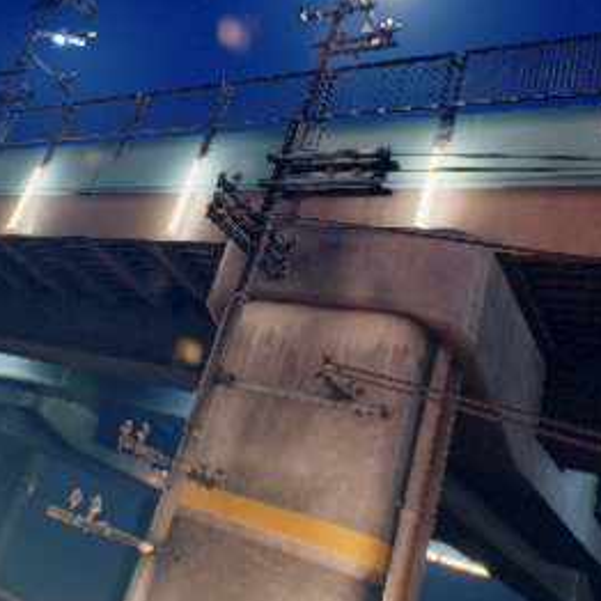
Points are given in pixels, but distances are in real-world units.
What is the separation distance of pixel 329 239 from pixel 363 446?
319 cm

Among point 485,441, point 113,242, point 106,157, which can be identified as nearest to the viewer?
point 485,441

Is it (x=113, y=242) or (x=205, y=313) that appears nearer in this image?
(x=113, y=242)

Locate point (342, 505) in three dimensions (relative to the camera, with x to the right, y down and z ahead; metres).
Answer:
(0.45, 2.46, 9.53)

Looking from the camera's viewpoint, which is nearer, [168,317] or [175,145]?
[175,145]

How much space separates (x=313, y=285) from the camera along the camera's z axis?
36.3 ft

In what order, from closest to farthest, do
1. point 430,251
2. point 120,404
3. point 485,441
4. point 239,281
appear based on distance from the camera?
point 239,281
point 430,251
point 485,441
point 120,404

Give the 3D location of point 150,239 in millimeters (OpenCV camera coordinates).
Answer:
(-3056, -1260, 14383)

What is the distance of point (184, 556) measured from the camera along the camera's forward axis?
10218mm

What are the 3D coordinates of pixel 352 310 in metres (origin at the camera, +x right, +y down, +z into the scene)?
(0.67, 0.09, 10.68)

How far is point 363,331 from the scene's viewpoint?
34.3 feet

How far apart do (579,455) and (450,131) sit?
604cm

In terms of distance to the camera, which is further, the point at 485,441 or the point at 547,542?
the point at 547,542

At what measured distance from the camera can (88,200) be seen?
15887mm

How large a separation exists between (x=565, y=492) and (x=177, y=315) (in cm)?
900

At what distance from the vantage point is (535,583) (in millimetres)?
20222

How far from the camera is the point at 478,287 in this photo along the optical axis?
34.3 ft

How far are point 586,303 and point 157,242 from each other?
7681 mm

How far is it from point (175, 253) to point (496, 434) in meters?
7.20

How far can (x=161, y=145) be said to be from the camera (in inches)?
611

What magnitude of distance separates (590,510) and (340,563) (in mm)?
9923

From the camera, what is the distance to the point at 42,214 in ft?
54.0

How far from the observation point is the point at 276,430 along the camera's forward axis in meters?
10.4
